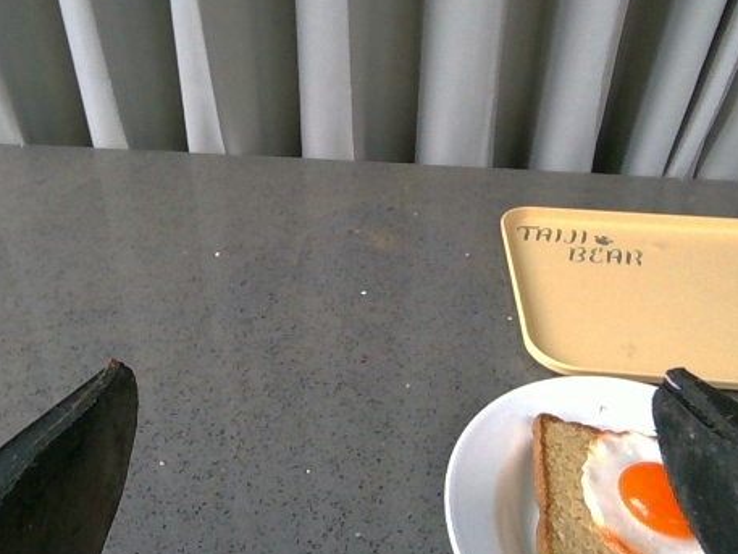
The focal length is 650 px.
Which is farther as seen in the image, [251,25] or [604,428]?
[251,25]

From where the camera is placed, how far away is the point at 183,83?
66.1cm

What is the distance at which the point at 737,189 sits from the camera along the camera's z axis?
68.0 centimetres

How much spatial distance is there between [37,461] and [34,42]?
759 millimetres

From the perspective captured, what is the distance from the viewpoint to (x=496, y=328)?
48.7 cm

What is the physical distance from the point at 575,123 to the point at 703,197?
0.15 meters

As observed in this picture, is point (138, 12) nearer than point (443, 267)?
No

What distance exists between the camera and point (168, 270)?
54.0cm

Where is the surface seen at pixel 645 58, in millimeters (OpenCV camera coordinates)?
(277, -220, 650)

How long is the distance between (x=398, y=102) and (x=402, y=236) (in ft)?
0.62

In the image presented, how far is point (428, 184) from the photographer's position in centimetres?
68.1

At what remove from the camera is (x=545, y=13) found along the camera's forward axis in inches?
25.03

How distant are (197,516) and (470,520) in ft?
0.47

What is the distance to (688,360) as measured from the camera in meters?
0.46

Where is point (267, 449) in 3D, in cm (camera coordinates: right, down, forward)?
(-6.1, 10.3, 38.8)

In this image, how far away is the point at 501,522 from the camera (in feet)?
1.10

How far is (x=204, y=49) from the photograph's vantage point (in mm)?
627

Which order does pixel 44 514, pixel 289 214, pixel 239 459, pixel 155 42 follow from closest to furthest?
pixel 44 514, pixel 239 459, pixel 289 214, pixel 155 42

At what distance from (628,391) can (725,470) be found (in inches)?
12.91

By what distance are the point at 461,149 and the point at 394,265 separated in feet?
0.67

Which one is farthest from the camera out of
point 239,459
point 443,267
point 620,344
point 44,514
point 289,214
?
point 289,214

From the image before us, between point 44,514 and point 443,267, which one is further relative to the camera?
point 443,267

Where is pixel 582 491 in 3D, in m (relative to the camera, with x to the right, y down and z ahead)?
(0.106, 0.107, 0.331)
